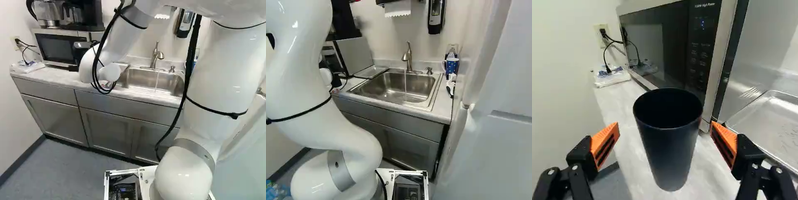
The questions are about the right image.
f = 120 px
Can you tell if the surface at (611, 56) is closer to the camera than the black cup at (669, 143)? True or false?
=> false
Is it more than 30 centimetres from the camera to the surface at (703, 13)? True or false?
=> false
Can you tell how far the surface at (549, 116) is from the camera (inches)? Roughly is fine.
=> Estimated at 23 inches.
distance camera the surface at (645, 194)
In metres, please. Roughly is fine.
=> Its depth is about 0.20 metres.
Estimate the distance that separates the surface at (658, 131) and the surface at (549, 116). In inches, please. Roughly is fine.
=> About 30 inches, straight-line.
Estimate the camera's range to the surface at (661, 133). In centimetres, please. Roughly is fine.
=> Approximately 12 centimetres.
